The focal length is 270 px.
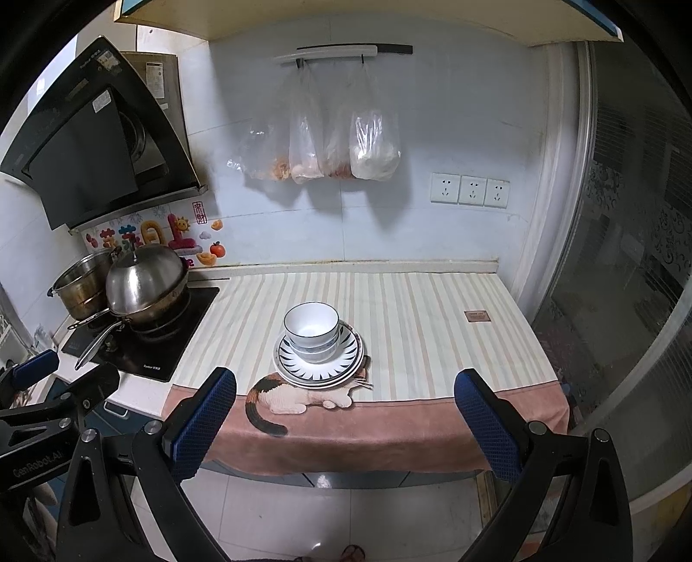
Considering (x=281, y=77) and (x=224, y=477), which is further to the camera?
(x=224, y=477)

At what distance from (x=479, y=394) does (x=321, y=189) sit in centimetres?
71.6

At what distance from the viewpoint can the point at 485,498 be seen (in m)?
0.80

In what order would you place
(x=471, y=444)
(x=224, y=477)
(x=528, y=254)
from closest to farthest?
(x=471, y=444) < (x=528, y=254) < (x=224, y=477)

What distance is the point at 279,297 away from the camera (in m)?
0.80

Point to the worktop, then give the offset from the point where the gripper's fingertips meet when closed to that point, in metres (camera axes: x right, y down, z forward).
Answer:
(433, 329), offset (0.225, 0.055, 0.535)

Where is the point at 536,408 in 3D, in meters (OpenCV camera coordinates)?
(0.423, 0.256, 0.442)

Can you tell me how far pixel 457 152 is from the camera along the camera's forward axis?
2.034 feet

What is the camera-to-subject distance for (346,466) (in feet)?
1.63

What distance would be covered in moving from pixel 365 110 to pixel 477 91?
33.6 centimetres

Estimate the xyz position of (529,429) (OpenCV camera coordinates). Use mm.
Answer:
(61, 45, 65)

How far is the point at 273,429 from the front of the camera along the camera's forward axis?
1.518 ft

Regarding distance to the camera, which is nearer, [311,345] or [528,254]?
[311,345]

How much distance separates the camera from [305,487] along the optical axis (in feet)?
3.10

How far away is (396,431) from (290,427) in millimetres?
204

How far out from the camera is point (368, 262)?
85.7 cm

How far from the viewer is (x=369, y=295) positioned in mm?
784

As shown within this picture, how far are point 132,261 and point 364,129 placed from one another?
0.67m
